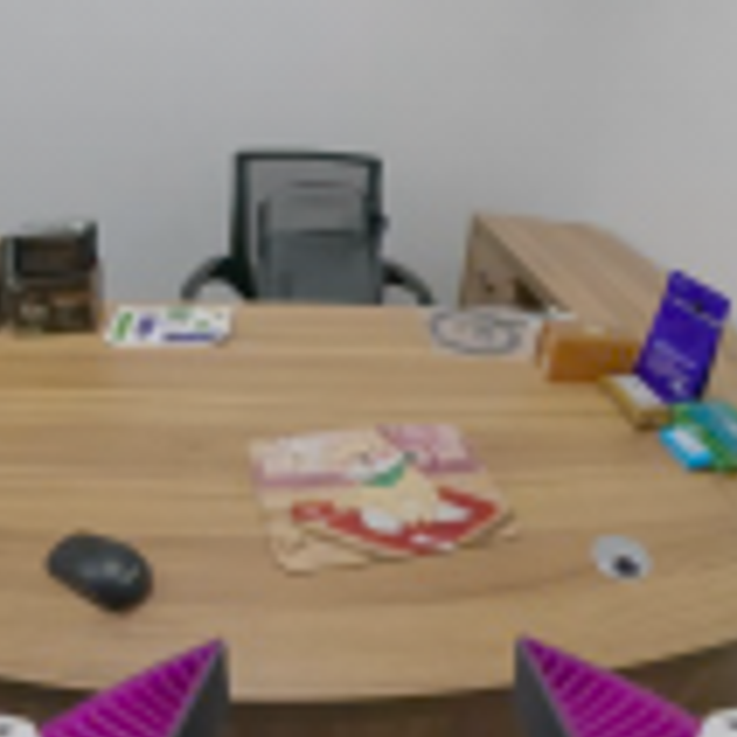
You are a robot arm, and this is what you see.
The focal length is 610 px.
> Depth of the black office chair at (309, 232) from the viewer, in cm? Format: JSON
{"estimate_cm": 159.0}
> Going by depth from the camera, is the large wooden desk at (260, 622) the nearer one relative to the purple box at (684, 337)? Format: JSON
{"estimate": true}
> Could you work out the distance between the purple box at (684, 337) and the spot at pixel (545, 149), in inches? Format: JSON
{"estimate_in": 56.5}
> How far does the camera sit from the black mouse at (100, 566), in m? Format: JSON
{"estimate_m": 0.473}
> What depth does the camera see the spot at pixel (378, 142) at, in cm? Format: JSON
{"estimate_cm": 201.2}
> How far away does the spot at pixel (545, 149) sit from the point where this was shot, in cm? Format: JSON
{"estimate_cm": 207.1}
